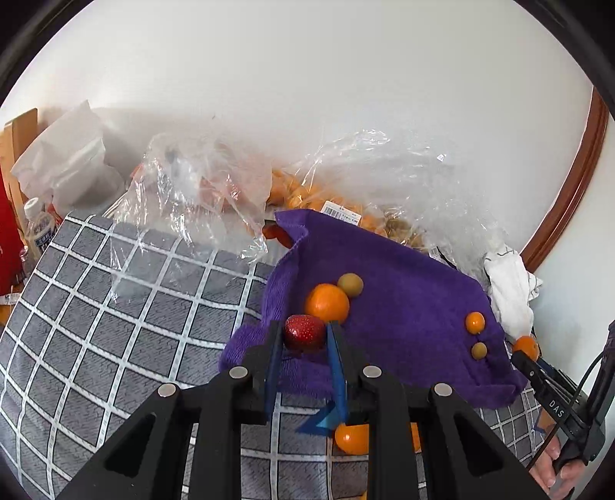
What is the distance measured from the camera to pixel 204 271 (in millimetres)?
216

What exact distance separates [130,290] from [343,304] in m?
0.196

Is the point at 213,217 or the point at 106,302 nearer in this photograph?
the point at 106,302

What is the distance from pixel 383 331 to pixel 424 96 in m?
0.380

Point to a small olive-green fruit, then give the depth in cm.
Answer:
[351, 285], 24.3 cm

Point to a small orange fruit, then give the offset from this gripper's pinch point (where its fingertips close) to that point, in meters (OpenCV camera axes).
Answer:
[475,322], offset (0.250, 0.047, 0.140)

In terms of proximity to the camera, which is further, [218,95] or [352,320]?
[218,95]

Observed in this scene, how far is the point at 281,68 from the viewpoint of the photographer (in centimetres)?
27.1

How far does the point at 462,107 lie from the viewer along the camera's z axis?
28.1cm

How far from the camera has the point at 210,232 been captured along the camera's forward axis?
23.4 centimetres

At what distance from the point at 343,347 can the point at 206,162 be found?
0.844ft

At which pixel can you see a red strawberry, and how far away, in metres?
(304,332), 0.111 metres

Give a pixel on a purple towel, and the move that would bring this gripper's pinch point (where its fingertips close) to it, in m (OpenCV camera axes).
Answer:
(404, 308), offset (0.125, 0.016, 0.141)

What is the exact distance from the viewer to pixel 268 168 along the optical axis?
309 mm

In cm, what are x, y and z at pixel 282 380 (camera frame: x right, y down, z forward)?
(-1.4, 7.8, 14.8)

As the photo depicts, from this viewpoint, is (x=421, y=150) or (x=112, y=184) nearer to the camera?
(x=421, y=150)

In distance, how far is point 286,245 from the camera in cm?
29.5

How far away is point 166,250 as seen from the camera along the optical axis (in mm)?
211

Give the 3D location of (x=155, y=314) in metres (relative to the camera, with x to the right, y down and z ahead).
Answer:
(-0.128, 0.041, 0.172)

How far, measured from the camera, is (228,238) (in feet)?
0.783

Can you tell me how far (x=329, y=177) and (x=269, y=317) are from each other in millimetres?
254
